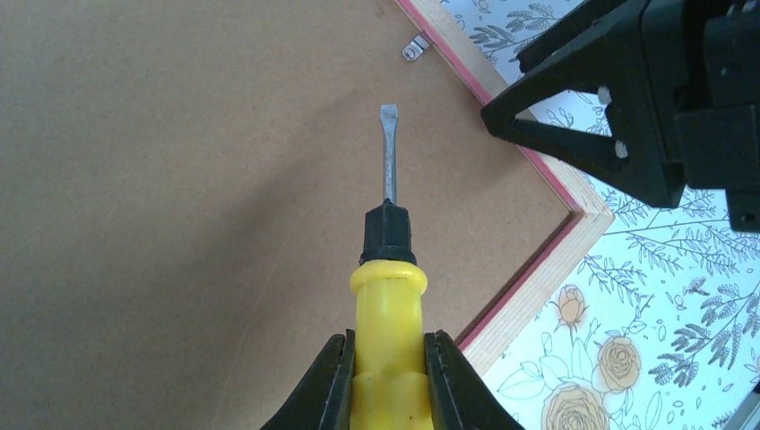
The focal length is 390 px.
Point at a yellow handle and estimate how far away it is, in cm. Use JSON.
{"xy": [389, 282], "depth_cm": 9.0}
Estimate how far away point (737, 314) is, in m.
0.23
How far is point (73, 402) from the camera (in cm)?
12.8
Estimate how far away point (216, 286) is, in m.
0.15
